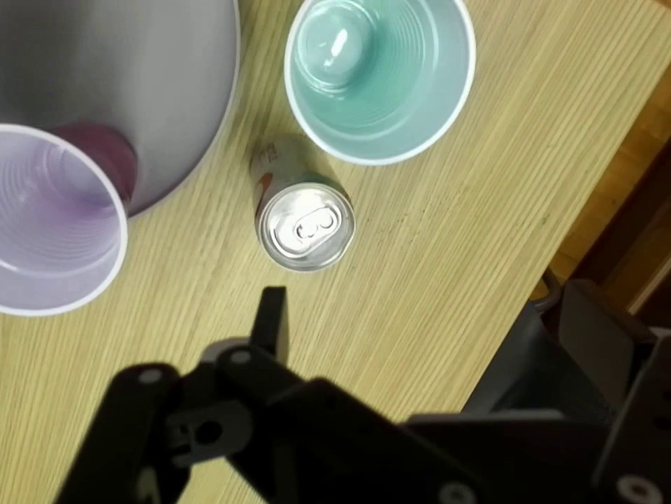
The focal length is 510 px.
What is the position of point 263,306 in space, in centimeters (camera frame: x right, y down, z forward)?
(-2.0, 1.5, 14.1)

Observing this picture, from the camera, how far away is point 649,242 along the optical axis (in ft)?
4.152

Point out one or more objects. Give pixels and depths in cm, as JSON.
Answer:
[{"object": "silver can", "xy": [307, 227], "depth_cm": 28.5}]

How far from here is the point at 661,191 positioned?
1279 mm

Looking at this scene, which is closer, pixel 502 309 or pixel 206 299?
pixel 206 299

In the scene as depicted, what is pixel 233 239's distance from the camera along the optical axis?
15.34 inches

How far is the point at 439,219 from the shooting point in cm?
41.3

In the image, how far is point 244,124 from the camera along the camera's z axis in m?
0.354

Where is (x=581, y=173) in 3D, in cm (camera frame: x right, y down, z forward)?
(19.8, -6.3, 41.6)

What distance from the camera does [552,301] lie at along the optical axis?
0.961m

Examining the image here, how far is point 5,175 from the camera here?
0.916ft

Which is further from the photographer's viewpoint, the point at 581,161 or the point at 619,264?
the point at 619,264

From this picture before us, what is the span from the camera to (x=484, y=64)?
363 millimetres

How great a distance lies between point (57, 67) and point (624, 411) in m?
0.348

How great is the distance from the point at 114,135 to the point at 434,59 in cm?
20.1

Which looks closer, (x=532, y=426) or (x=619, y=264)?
(x=532, y=426)

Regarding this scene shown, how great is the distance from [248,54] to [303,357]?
0.827 feet

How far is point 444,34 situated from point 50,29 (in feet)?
0.764
